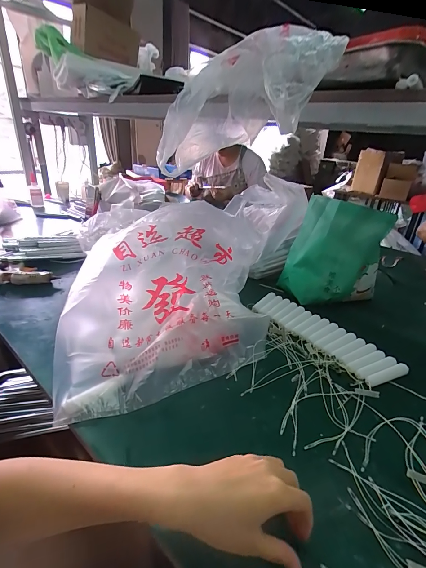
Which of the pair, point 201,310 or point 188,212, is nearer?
point 201,310

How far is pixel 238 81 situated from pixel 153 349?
0.47 meters

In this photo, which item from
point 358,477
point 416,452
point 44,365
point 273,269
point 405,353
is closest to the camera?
point 358,477

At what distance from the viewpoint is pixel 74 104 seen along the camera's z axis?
3.158 feet

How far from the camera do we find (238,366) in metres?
0.50

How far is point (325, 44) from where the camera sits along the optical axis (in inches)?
16.11

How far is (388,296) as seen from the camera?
78.0 cm

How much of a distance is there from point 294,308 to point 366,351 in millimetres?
170

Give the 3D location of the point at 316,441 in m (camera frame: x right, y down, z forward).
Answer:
(0.134, 0.205, 0.387)

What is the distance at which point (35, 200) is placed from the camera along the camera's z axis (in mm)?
1432

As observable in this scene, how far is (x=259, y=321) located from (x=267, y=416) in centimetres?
15.1

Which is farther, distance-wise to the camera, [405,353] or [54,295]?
[54,295]

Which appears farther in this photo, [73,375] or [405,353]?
[405,353]

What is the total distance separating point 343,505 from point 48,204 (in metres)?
1.65

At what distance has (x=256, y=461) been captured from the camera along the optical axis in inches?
11.10

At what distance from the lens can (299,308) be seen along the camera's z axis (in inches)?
26.15

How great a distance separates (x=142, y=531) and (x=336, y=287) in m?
0.68

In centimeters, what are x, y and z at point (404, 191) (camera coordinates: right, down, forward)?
(141.1, -68.0, 219.4)

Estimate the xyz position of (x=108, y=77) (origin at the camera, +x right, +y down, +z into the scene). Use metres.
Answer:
(-0.309, -0.606, 0.877)

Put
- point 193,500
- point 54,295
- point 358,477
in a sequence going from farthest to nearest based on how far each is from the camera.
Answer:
point 54,295 → point 358,477 → point 193,500

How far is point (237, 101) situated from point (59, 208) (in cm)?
121.5

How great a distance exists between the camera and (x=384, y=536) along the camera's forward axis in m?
0.30

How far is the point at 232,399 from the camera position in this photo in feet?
1.46
